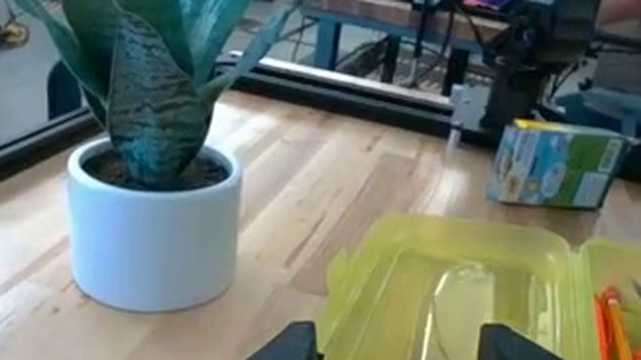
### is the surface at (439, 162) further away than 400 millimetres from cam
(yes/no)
Yes.

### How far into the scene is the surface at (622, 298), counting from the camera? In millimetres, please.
About 436 millimetres.

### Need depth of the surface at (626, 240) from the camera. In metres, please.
About 0.542 metres.

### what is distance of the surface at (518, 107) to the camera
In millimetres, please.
About 688 millimetres.

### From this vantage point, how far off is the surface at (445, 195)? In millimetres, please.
About 579 millimetres.

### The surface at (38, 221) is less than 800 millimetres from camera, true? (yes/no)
Yes.

